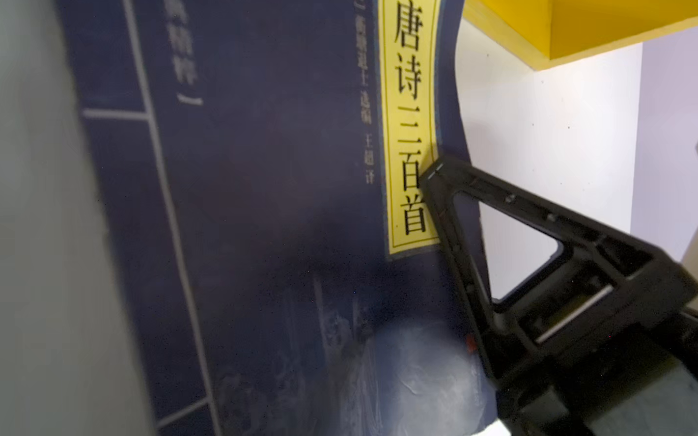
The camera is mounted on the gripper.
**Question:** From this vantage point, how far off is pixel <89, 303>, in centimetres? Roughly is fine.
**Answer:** about 8 cm

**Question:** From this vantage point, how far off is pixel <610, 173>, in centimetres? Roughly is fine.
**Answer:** about 34 cm

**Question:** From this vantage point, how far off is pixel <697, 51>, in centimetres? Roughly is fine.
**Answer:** about 41 cm

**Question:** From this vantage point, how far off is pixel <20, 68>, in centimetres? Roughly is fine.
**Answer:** about 7 cm

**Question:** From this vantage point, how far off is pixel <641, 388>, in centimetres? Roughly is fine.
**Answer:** about 8 cm

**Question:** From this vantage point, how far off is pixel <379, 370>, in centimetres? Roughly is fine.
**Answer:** about 12 cm

